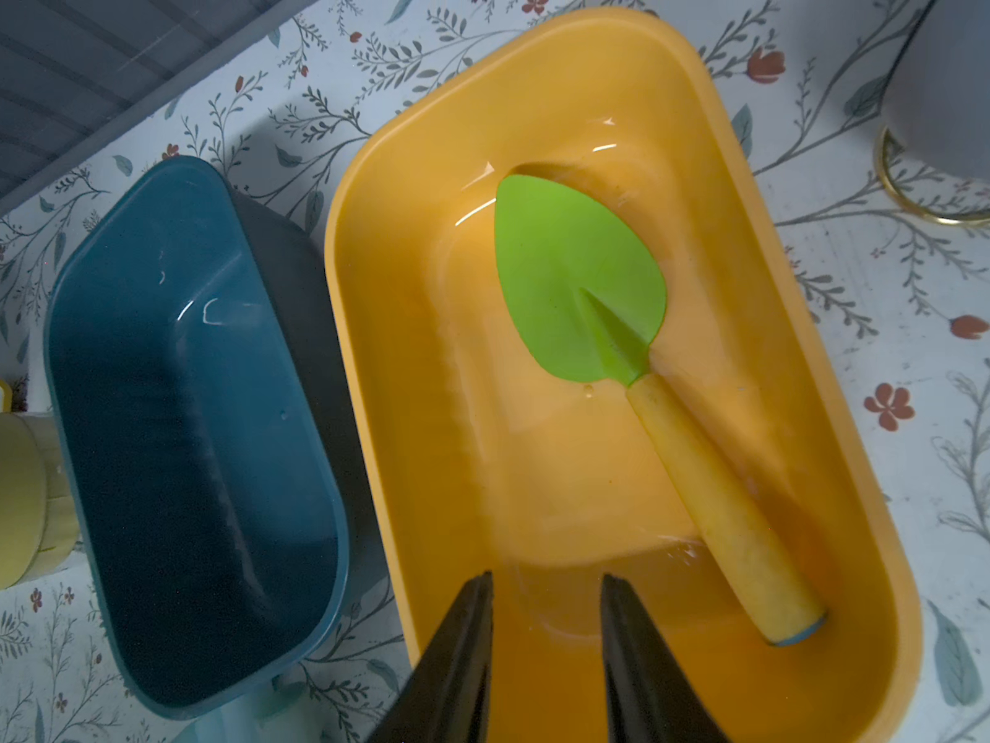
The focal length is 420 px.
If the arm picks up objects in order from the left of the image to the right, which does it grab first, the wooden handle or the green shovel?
the green shovel
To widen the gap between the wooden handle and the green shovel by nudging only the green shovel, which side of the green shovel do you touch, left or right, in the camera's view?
right
